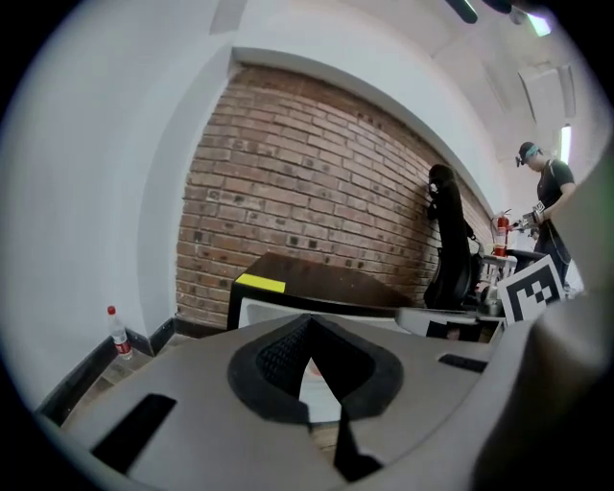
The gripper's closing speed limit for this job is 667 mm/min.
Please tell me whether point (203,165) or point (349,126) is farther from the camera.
Point (349,126)
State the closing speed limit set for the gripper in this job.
The gripper's closing speed limit is 667 mm/min.
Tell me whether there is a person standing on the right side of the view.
Yes, there is.
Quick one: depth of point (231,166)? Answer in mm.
515 mm
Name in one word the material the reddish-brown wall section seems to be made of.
Brick
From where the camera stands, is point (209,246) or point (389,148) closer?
Point (209,246)
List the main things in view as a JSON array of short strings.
["gripper", "brick wall", "plastic bottle", "dark box-like surface with yellow strip", "tall black case", "fire extinguisher", "black-and-white square marker", "person", "ceiling light"]
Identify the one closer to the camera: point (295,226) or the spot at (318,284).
The spot at (318,284)
